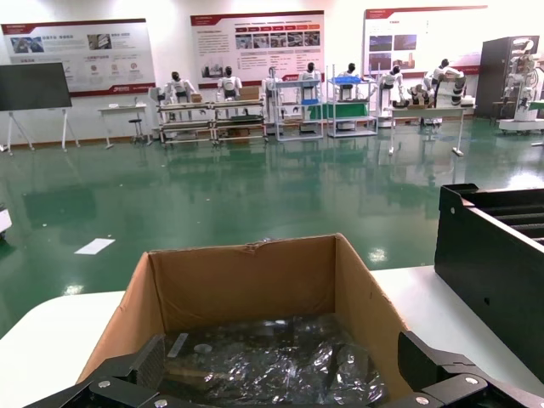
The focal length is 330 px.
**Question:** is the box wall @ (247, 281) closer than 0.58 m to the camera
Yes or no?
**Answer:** yes

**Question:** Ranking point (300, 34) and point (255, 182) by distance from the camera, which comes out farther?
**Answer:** point (300, 34)

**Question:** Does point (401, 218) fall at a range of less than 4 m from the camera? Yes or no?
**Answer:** yes

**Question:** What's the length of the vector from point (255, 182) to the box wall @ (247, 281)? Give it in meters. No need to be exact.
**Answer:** 3.5

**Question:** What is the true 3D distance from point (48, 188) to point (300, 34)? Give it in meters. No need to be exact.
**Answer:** 5.1

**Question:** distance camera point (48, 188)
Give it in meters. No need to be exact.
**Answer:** 4.1

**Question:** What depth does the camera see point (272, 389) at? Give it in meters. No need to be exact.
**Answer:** 0.4

